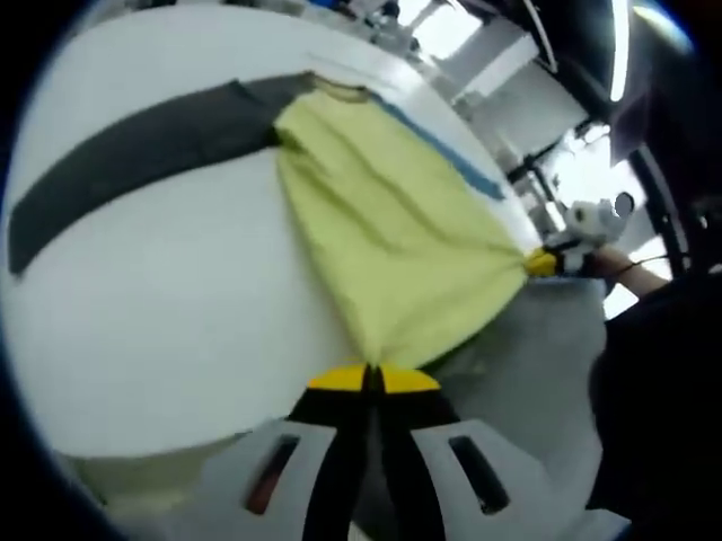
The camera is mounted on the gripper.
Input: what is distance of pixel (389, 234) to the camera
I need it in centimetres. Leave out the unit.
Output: 21.2
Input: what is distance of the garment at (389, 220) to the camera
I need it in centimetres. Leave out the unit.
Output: 22.3
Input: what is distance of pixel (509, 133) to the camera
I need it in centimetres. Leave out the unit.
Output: 344.2
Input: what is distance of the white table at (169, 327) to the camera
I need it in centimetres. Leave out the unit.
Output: 9.7
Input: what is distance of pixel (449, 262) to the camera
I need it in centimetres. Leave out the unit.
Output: 23.7
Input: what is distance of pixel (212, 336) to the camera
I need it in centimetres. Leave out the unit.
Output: 11.2
